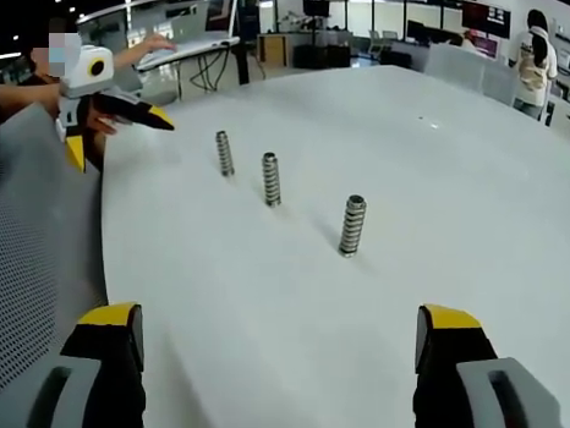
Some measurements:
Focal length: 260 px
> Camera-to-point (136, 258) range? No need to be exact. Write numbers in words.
Twenty-three centimetres.
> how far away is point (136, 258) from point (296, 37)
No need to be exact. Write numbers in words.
Five hundred eleven centimetres.
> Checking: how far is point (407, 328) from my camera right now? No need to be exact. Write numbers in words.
Seventeen centimetres.
